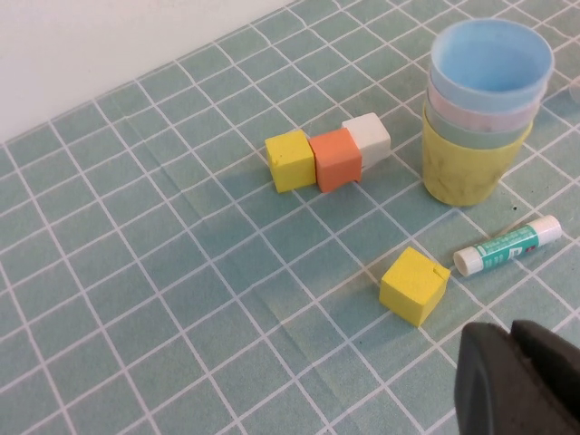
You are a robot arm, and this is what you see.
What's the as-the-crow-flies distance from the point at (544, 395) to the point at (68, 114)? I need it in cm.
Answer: 56.2
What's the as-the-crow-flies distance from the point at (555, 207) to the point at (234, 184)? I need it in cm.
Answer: 26.9
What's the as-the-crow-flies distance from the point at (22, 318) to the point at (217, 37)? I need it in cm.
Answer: 35.9
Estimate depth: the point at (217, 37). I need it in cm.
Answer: 61.5
